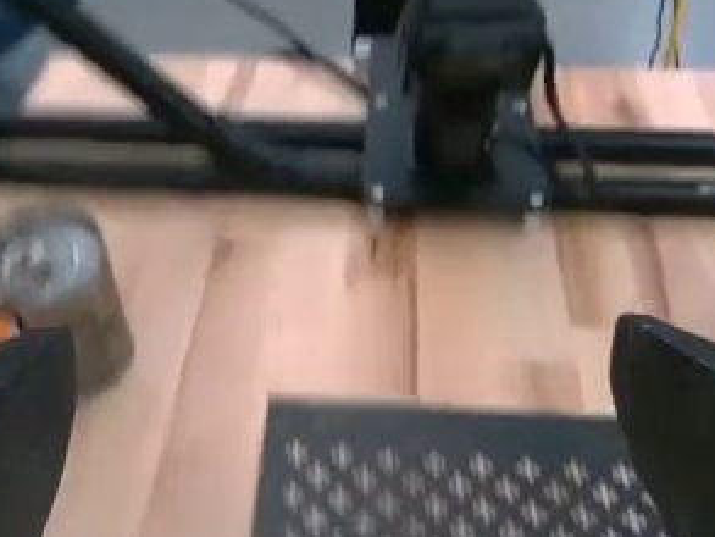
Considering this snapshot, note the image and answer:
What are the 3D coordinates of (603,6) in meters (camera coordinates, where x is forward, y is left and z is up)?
(2.403, -0.732, 0.788)

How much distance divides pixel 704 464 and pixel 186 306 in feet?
1.44

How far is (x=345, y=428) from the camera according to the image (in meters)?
0.29

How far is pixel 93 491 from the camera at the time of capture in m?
0.42

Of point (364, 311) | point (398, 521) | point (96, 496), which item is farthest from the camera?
point (364, 311)

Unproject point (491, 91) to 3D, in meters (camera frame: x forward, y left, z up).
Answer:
(0.516, -0.085, 0.115)

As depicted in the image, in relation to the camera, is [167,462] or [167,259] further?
[167,259]

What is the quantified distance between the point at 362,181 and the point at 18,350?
48.6 cm

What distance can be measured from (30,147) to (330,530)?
0.45 meters

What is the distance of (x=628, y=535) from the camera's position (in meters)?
0.27

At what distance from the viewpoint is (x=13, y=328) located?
1.298ft

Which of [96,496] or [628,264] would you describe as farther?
[628,264]

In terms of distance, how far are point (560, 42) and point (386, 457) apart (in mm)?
2170

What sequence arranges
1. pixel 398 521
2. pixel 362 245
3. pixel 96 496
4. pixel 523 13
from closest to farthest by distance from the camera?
pixel 398 521 → pixel 96 496 → pixel 523 13 → pixel 362 245

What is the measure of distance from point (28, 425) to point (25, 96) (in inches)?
24.70

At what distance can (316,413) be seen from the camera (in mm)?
296

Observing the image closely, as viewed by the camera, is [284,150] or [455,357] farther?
[284,150]

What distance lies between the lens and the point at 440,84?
0.50 m

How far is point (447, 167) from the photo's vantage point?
1.819ft

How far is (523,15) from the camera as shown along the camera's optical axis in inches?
18.50

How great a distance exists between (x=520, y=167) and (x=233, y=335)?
23.3cm

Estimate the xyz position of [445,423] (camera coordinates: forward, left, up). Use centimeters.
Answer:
(29.6, -3.1, -5.6)

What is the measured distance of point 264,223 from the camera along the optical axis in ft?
1.84
